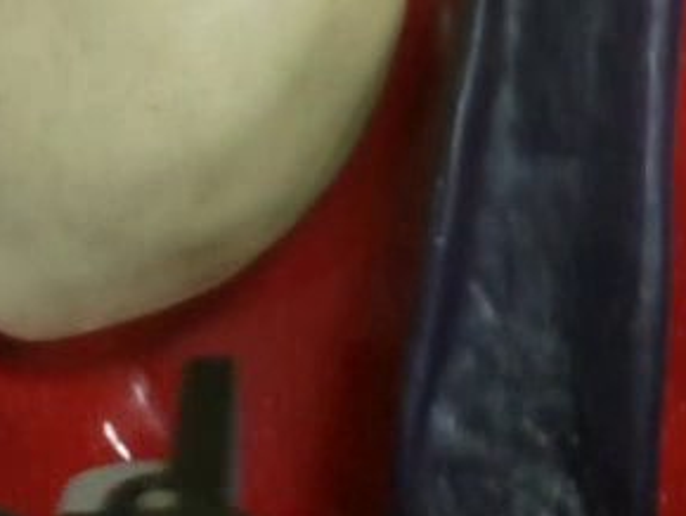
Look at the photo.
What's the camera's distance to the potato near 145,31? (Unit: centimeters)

19.5

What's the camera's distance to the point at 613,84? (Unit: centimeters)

20.8

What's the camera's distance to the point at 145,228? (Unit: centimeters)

20.6

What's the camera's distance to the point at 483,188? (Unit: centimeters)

20.9

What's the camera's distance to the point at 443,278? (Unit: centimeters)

20.8

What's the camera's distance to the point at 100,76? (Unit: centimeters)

19.7

